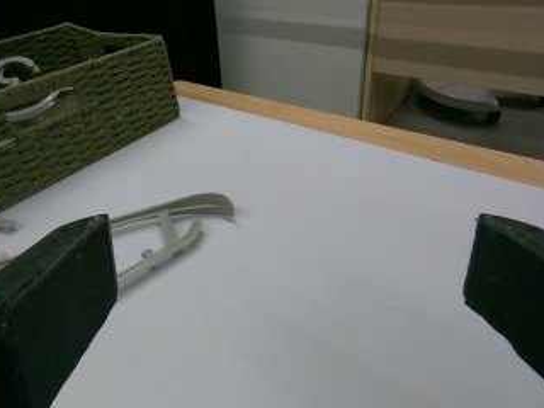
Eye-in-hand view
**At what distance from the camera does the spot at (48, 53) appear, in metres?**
0.61 meters

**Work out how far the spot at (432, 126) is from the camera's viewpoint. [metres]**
1.72 meters

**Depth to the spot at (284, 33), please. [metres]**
1.57 meters

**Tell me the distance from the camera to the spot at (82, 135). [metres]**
0.45 meters

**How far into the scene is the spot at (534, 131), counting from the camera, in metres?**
1.62 meters

